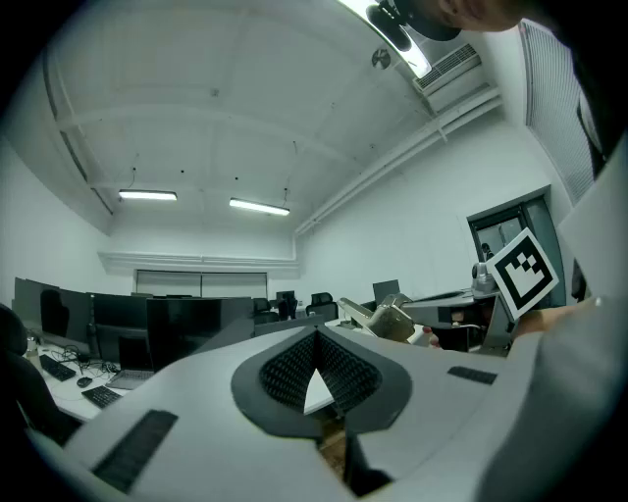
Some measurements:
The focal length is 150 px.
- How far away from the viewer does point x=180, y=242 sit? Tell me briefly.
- Point x=180, y=242 lies at roughly 2.9m from the camera.
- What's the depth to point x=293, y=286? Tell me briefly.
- The estimated depth of point x=293, y=286 from the camera is 4.5m.
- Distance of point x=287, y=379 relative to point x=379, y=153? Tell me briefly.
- Straight-line distance, point x=379, y=153 to point x=287, y=379: 3.0m.
